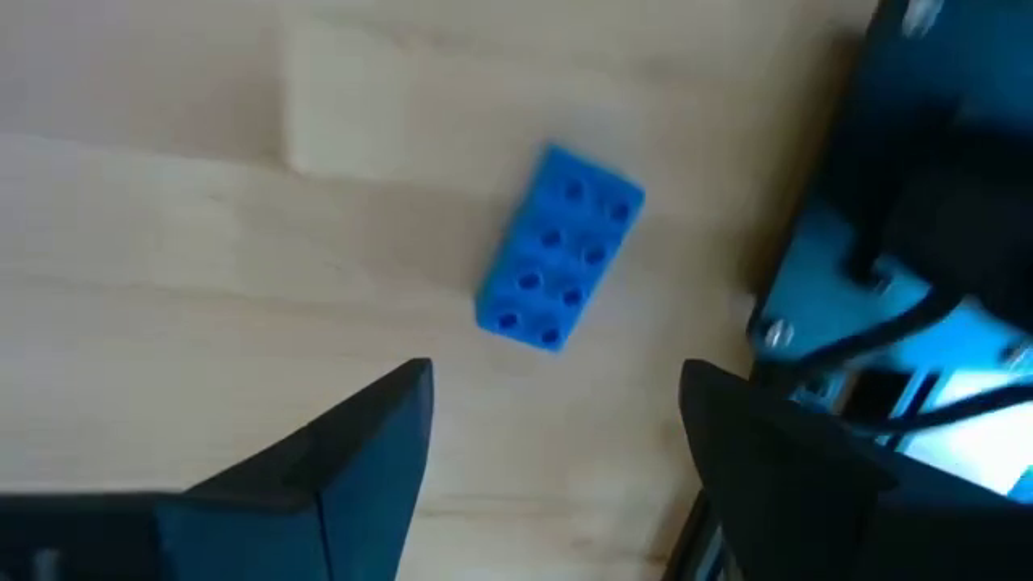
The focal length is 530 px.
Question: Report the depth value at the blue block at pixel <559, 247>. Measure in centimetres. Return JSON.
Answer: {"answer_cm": 18.4}

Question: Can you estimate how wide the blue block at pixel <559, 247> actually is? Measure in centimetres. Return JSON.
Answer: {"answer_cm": 3.9}

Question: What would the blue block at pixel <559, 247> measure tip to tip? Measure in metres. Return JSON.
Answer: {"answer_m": 0.068}

